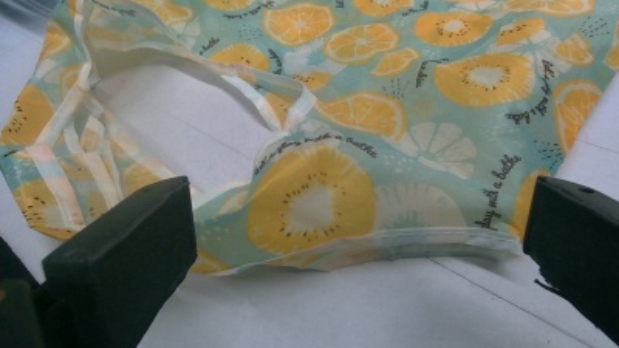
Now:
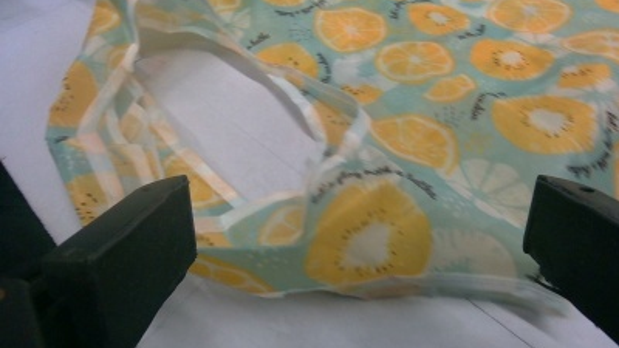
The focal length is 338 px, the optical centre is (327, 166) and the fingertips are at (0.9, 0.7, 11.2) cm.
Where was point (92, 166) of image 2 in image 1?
[40, 173]
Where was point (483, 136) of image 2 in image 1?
[427, 101]
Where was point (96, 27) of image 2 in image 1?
[47, 51]
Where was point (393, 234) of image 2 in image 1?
[337, 195]
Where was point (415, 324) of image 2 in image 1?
[379, 288]
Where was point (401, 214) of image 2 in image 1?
[342, 175]
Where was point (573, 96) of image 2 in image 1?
[510, 51]
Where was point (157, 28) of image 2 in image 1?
[111, 48]
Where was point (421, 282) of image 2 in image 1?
[373, 241]
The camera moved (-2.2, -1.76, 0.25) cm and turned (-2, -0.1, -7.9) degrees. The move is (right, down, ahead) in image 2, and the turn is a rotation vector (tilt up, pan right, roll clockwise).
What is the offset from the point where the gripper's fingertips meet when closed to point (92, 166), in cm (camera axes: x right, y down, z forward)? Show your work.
In image 1: (40, 173)
Lens distortion: small
Without the rotation = (40, 173) rotated by (2, 0.1, 7.9) degrees = (43, 122)
Disparity in x = 43 - 92 = -49 px
Pixels from centre = 43 - 327 = -284 px
Depth = (focal length · move right - pixels from centre · move ahead) / disparity = (338 · (-2.2) - (-284) · 0.25) / (-49) = (-743.6 - (-71)) / (-49) = -672.6 / (-49) = 13.7 cm
Right of the camera = (x - centre x) · depth / focal length = (92 - 327) · 13.7 / 338 = -9.5 cm
Down from the camera = (y - centre y) · depth / focal length = (166 - 166) · 13.7 / 338 = 0.0 cm
From the fingertips = (right, down, depth) - fingertips = (-9.5, 0.0, 13.7) - (0.9, 0.7, 11.2) = (-10.4, -0.7, 2.5) cm
Would the fingertips close on that exact spot? no
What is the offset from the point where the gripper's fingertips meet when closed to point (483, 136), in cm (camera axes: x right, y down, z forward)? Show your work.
In image 1: (427, 101)
Lens distortion: small
Without the rotation = (427, 101) rotated by (2, 0.1, 7.9) degrees = (437, 103)
Disparity in x = 437 - 483 = -46 px
Pixels from centre = 437 - 327 = 110 px
Depth = (focal length · move right - pixels from centre · move ahead) / disparity = (338 · (-2.2) - 110 · 0.25) / (-46) = (-743.6 - 27.5) / (-46) = -771.1 / (-46) = 16.8 cm
Right of the camera = (x - centre x) · depth / focal length = (483 - 327) · 16.8 / 338 = 7.8 cm
Down from the camera = (y - centre y) · depth / focal length = (136 - 166) · 16.8 / 338 = -1.5 cm
From the fingertips = (right, down, depth) - fingertips = (7.8, -1.5, 16.8) - (0.9, 0.7, 11.2) = (6.9, -2.2, 5.6) cm
Would the fingertips close on that exact spot? no
